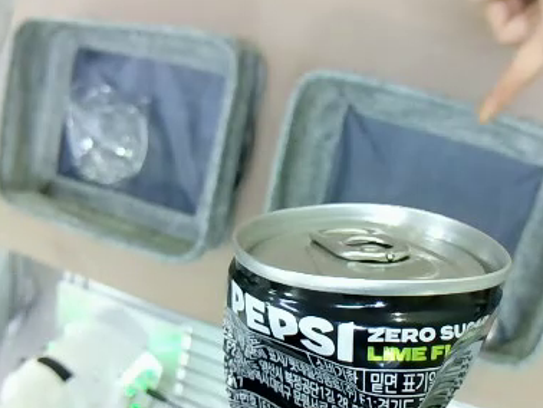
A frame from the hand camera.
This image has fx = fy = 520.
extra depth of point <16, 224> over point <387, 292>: 60.8 cm
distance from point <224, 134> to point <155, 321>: 42.7 cm
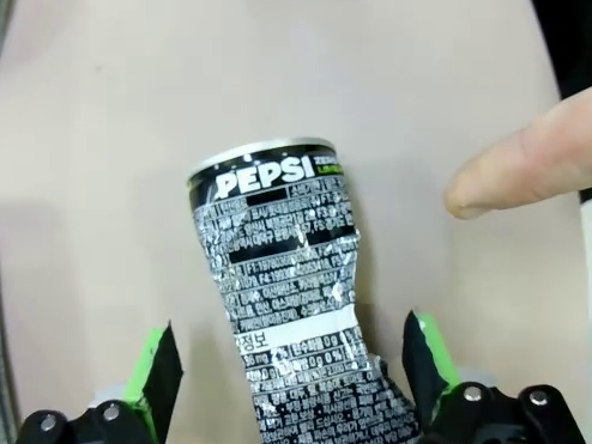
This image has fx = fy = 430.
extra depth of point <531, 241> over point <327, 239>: 3.1 cm
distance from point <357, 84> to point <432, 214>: 6.0 cm
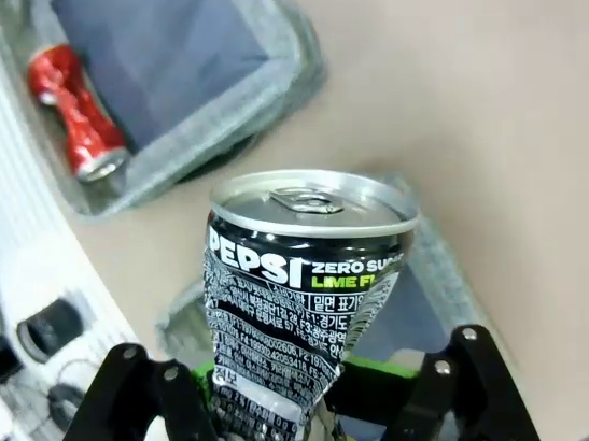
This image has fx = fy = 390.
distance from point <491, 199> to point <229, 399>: 27.1 cm
